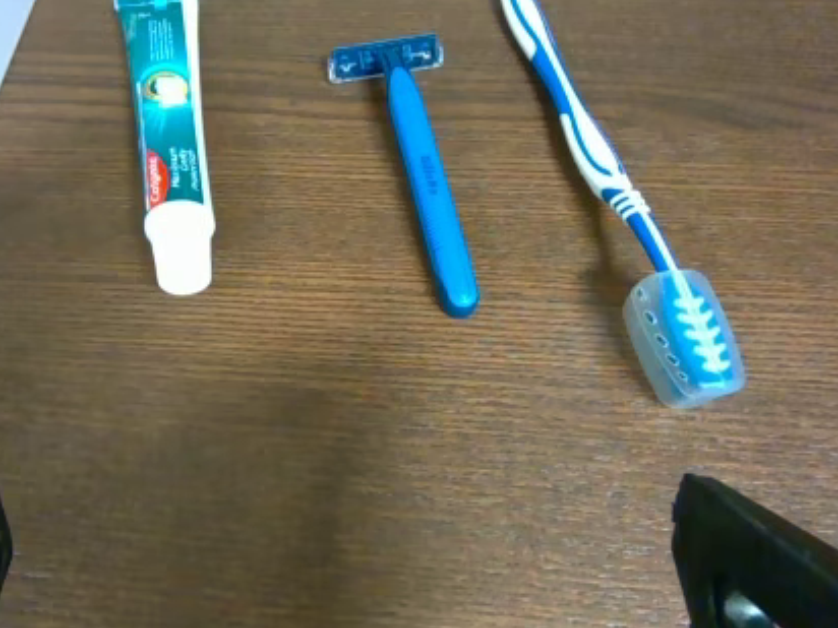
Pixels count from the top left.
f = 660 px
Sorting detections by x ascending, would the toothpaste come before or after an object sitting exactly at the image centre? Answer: before
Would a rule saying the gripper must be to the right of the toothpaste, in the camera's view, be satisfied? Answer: yes
